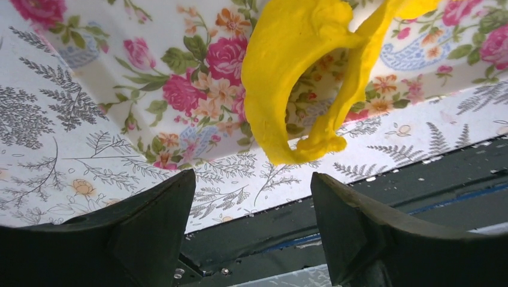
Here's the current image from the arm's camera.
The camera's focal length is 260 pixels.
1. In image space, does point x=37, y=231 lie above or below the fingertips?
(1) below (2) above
1
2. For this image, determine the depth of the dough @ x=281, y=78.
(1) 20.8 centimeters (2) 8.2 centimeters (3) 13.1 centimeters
3
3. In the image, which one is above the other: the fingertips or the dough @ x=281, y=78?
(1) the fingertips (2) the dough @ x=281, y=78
2
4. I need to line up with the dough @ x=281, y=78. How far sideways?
Right: 1.6 centimeters
